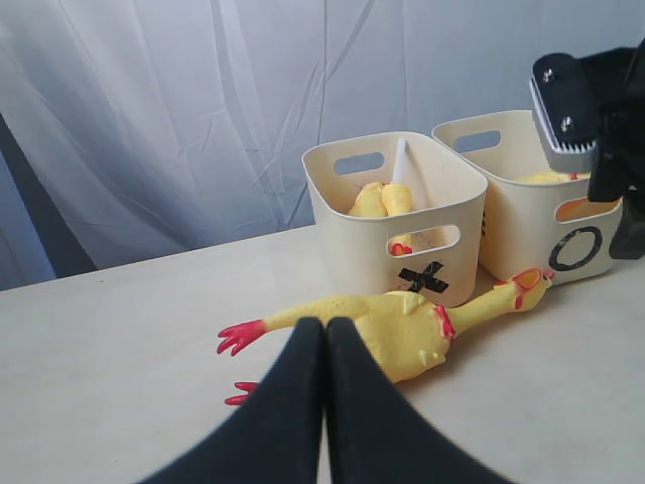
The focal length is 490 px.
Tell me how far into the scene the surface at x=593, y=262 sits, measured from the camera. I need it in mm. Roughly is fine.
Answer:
606 mm.
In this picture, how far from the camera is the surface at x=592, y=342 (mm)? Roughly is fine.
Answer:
513 mm.
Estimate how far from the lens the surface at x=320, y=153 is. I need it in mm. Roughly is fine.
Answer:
690 mm.
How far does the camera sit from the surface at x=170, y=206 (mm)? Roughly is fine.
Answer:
949 mm.
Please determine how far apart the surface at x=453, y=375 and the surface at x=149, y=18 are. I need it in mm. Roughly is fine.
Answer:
651 mm.
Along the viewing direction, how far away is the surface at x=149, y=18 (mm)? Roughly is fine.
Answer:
752 mm.
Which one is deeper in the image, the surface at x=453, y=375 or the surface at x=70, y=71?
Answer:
The surface at x=70, y=71.
